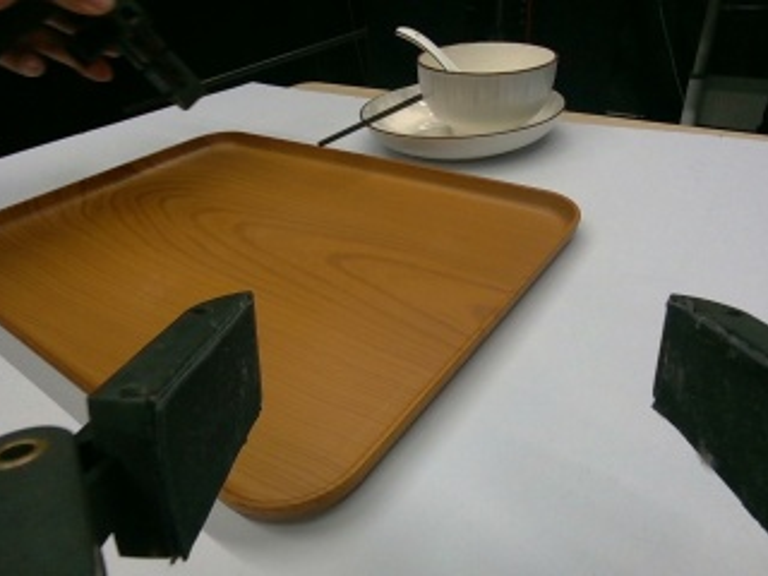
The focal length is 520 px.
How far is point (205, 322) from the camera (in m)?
0.08
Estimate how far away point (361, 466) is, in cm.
18.1
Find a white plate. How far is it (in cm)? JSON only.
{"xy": [435, 140], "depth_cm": 41.1}
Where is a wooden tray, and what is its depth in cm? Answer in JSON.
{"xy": [385, 253], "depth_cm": 31.7}
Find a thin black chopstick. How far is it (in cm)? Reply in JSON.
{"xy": [411, 102], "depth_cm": 47.7}
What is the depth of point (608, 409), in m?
0.21
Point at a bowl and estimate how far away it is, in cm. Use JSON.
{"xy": [486, 99], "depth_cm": 42.3}
